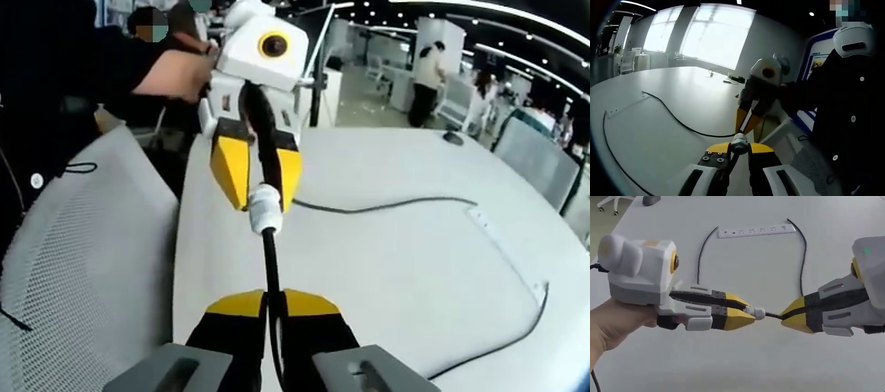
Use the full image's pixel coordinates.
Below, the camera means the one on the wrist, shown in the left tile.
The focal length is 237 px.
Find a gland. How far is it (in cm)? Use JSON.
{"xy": [265, 208], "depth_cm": 13.7}
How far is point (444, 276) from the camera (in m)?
0.258
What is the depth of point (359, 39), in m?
4.381
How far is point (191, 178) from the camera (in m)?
0.465
